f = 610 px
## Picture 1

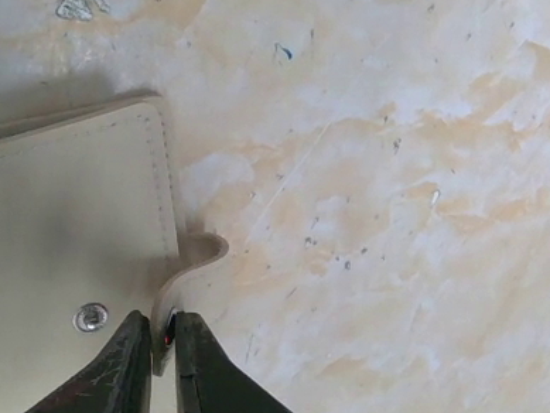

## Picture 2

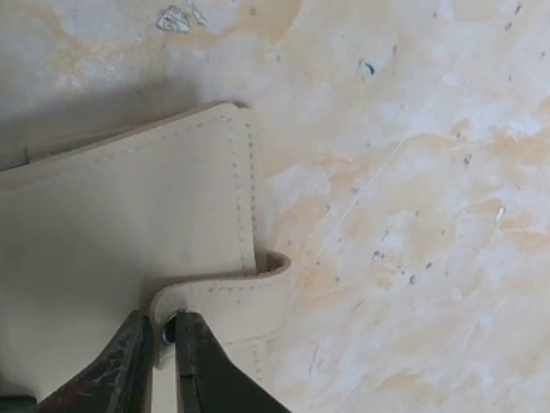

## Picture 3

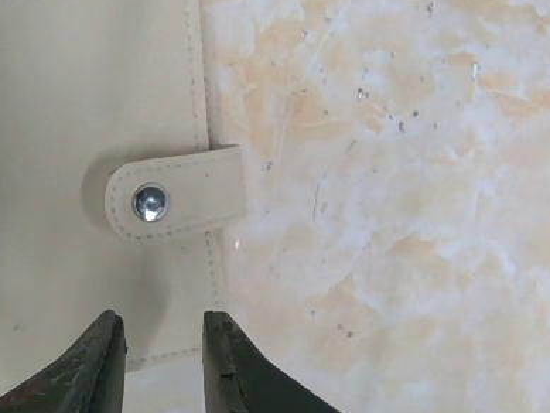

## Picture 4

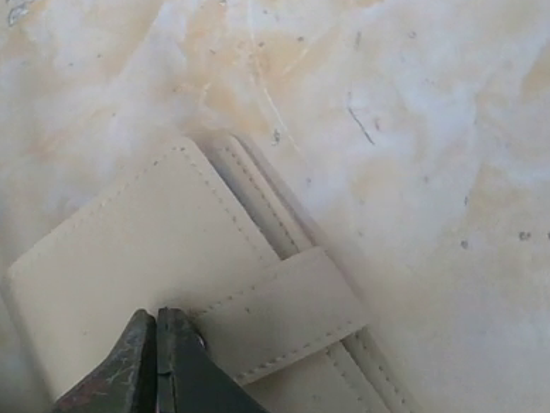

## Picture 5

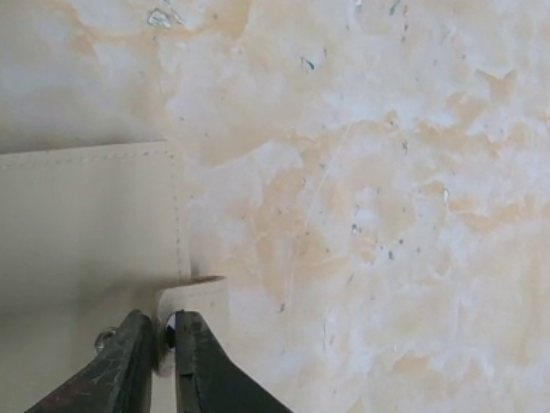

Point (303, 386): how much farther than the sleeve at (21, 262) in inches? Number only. 3.0
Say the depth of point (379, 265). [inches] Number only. 9.4
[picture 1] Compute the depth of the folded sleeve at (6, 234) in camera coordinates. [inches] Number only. 5.0
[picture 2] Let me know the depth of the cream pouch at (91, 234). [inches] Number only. 5.1
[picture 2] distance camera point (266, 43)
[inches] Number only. 6.1
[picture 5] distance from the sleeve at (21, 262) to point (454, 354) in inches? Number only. 7.4
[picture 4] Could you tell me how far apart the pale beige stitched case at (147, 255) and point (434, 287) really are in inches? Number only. 2.8
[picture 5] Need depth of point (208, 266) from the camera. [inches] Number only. 7.6
